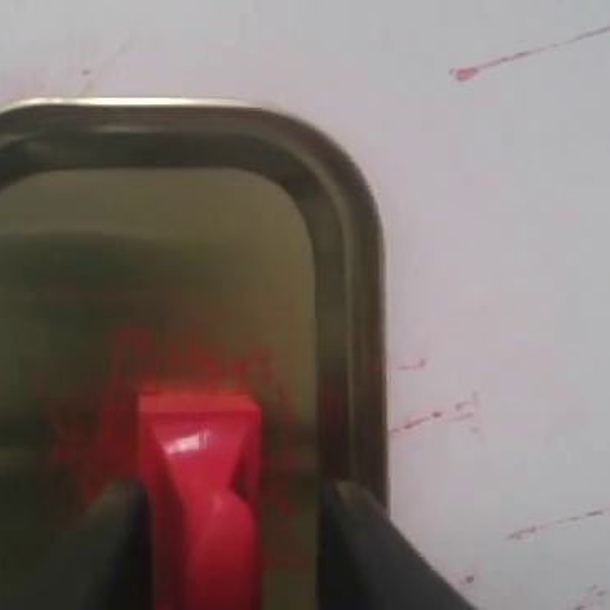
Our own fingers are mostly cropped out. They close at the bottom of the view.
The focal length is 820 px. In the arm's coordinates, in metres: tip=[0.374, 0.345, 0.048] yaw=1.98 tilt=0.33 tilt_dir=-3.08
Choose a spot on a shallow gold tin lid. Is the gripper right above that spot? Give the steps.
Shallow gold tin lid: pixel (345, 247)
Spot straight below the gripper: (228, 578)
Error right in the picture ≈ 0.026 m
Error up in the picture ≈ 0.053 m
Picture right, in the arm's axes = (cos(yaw), sin(yaw)) = (cos(1.98), sin(1.98)) = (-0.398, 0.917)
Picture up, in the arm's axes = (-sin(yaw), cos(yaw)) = (-0.917, -0.398)
Move = error right × picture right + error up × picture up = 0.026 × (-0.398, 0.917) + 0.053 × (-0.917, -0.398) = (-0.059, 0.003) m
Goal = tip + move = (0.374, 0.345) + (-0.059, 0.003) = (0.315, 0.348) m
Length of the move = √((-0.059)² + 0.003²) = 0.059 m
Lined up (within 0.02 m)? 0.059 ≥ 0.02, so no
